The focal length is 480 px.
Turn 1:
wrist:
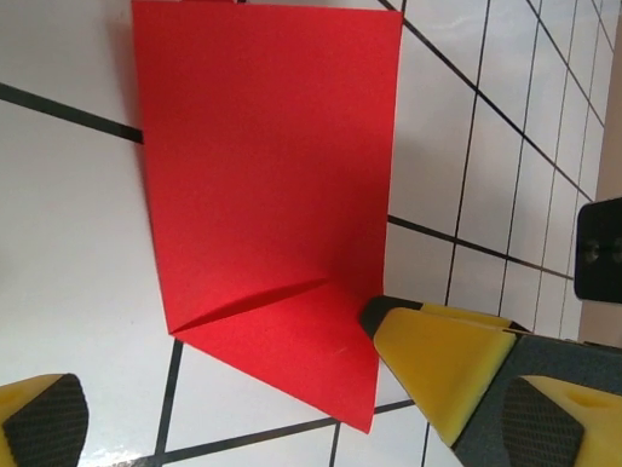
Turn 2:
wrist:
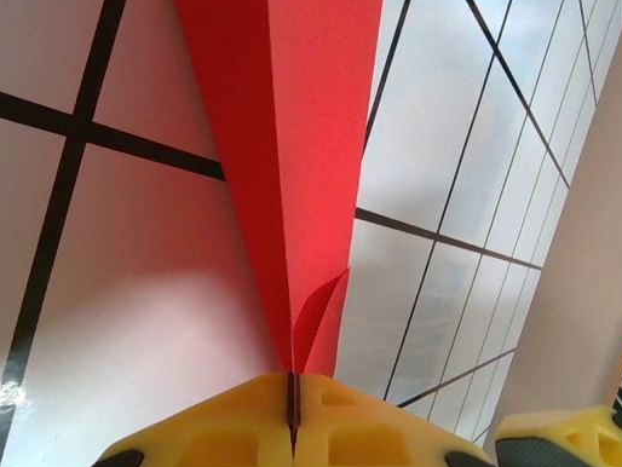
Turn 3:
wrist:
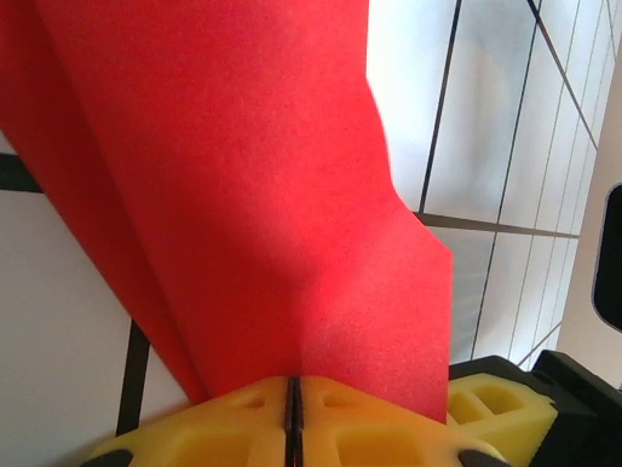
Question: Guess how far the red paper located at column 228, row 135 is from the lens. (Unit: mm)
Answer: 69 millimetres.

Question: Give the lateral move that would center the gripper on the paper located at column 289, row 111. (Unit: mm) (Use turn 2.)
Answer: Left by 1 millimetre.

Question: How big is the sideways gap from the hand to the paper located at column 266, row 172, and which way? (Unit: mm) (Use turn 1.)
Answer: Left by 9 millimetres.

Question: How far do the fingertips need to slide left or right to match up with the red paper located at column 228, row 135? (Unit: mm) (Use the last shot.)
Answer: Left by 10 millimetres.

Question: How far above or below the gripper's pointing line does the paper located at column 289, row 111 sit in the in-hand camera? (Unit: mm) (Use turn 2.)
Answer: Up by 46 millimetres.

